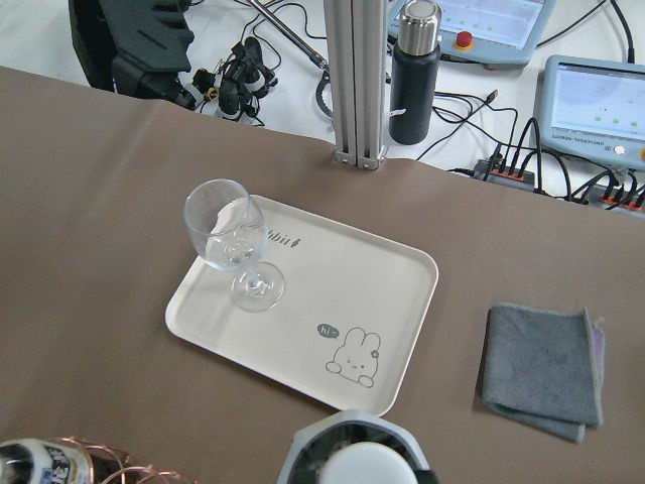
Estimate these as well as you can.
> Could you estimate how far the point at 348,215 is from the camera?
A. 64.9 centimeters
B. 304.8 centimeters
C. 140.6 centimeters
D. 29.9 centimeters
A.
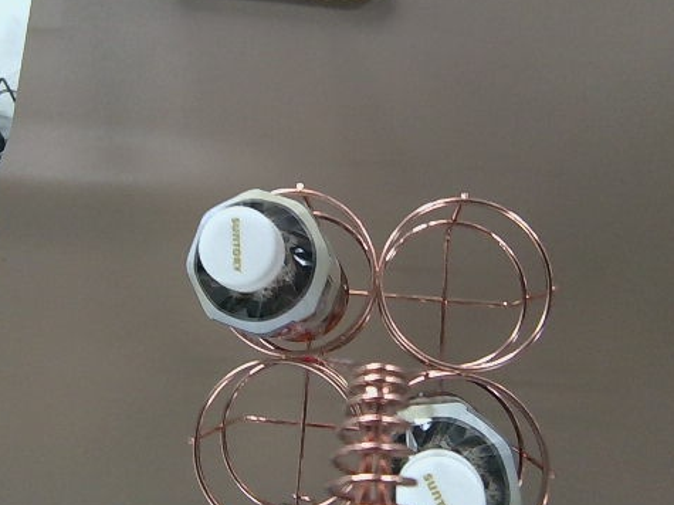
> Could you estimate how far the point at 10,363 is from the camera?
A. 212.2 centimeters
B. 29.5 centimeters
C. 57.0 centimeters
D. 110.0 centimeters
C.
